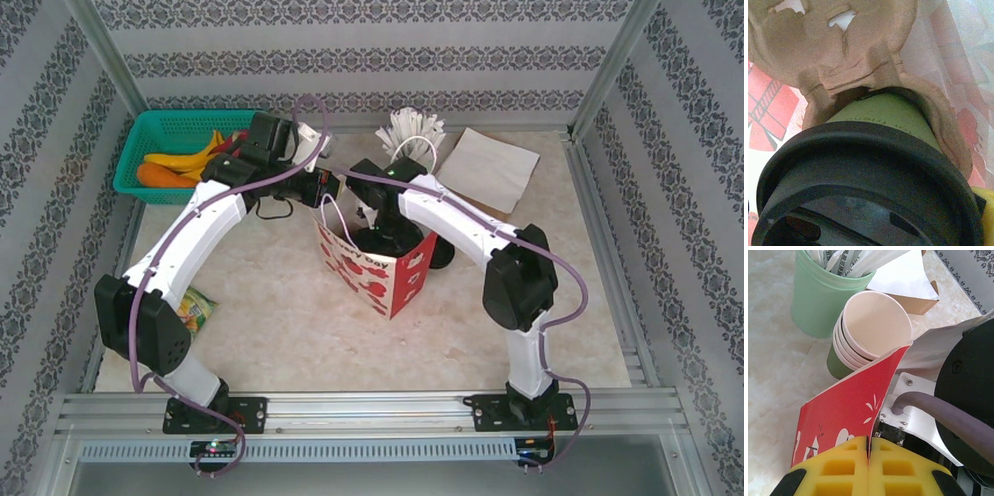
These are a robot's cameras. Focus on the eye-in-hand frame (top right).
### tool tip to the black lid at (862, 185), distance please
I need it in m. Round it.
That's about 0.03 m.

